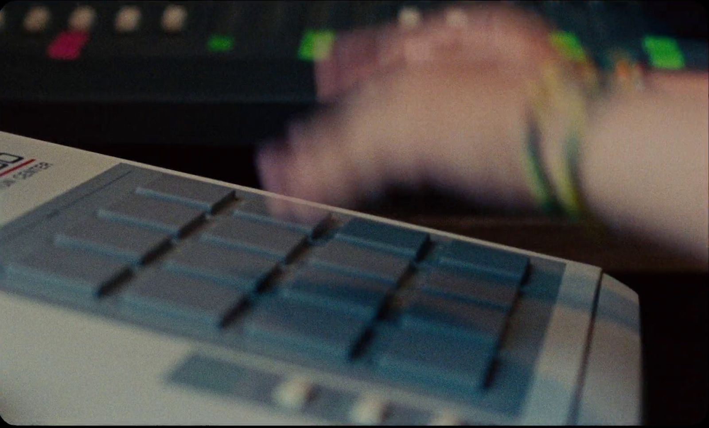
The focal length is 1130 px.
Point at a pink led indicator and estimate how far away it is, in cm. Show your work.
Location: (67, 45)
Opposite edges: (47, 55), (88, 35)
Size in the image = sqrt((88 - 47)^2 + (55 - 35)^2) = 46 px
Actual size ≈ 1.6 cm
Distance = focal length * actual size / size in the image = 1130 * 1.6 / 46 = 39.3 cm
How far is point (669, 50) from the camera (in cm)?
37.4
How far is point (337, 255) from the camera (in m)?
0.317
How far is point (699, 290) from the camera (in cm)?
40.8
